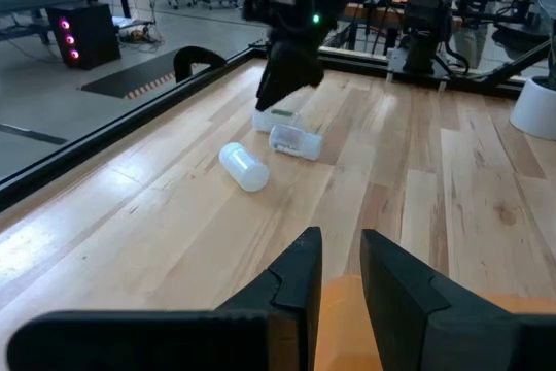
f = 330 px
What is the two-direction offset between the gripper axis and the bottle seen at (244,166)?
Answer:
Move 0.086 m left and 0.045 m down.
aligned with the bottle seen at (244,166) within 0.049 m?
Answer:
Nope
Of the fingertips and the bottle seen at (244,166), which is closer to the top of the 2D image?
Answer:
The bottle seen at (244,166) is nearer the top of the 2D image than the fingertips.
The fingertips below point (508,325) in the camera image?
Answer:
Nope.
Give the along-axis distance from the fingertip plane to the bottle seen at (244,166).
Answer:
That'd be 0.249 m.
